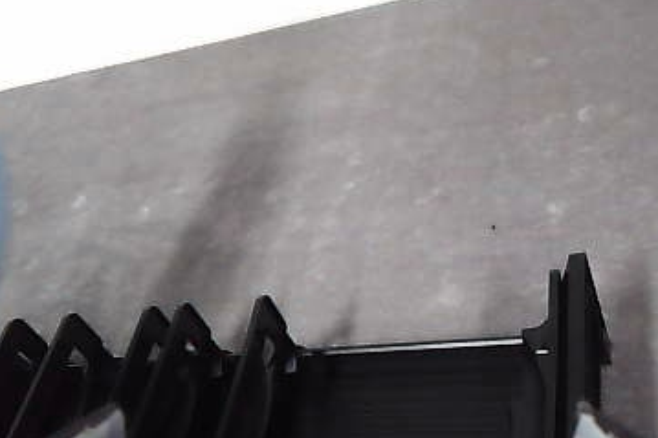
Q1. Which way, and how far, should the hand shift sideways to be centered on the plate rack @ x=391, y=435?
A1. 23 mm to the right

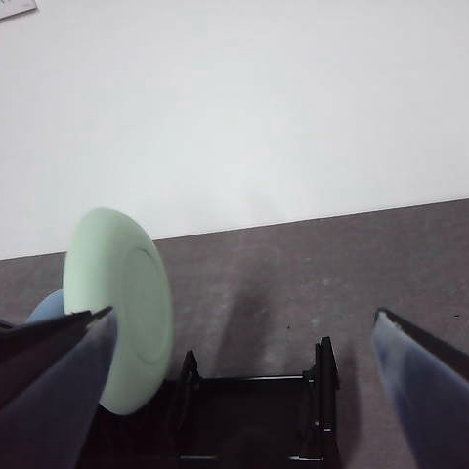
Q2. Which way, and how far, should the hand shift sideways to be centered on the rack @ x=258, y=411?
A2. 15 mm to the right

